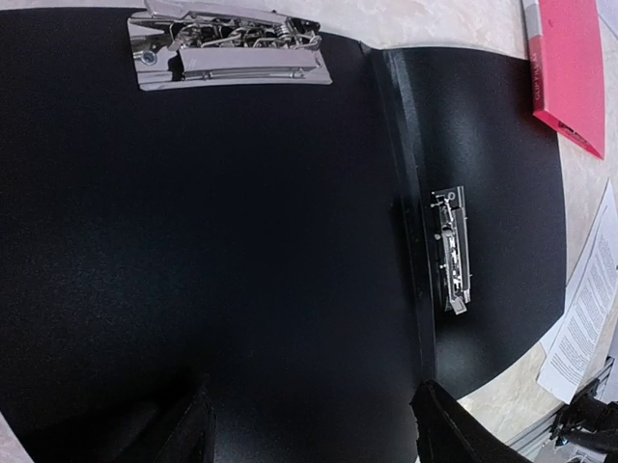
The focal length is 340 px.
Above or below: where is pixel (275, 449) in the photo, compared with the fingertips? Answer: below
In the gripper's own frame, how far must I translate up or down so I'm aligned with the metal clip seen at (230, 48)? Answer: up 4.1 inches
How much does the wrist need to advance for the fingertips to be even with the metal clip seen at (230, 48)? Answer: 4.5 inches
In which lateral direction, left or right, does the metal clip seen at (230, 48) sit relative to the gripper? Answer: left
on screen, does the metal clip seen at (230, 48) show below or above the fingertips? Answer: above
